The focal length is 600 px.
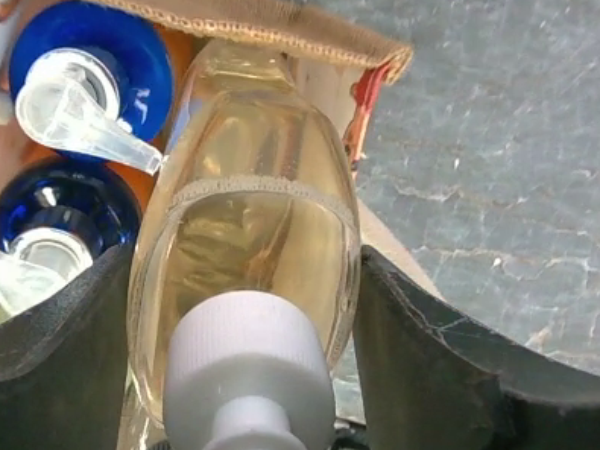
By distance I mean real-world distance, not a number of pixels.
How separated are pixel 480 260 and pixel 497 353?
13.09 inches

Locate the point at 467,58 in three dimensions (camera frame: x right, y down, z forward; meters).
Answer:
(0.097, -0.097, 0.349)

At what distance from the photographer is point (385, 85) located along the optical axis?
0.347 meters

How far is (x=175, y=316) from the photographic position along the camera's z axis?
12.8cm

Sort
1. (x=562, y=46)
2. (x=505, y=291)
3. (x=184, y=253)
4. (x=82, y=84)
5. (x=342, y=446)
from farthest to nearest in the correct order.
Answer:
(x=342, y=446) → (x=505, y=291) → (x=562, y=46) → (x=82, y=84) → (x=184, y=253)

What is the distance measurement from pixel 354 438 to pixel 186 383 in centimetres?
37.7

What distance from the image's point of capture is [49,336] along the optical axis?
0.089 meters

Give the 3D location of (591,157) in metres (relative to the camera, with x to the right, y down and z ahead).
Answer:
(0.184, -0.043, 0.388)

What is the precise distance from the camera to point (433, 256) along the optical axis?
39.9 centimetres

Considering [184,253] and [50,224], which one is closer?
[184,253]

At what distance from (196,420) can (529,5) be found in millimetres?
324

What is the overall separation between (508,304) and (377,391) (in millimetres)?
329

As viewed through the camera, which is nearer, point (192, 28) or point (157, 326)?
point (157, 326)

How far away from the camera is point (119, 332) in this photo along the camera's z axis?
12.3cm

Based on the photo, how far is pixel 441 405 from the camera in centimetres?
8.3

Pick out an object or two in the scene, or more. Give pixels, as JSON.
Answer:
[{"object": "slim clear amber bottle", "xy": [248, 222]}]

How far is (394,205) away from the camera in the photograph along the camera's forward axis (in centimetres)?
38.0

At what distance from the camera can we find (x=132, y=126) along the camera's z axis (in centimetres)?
18.3
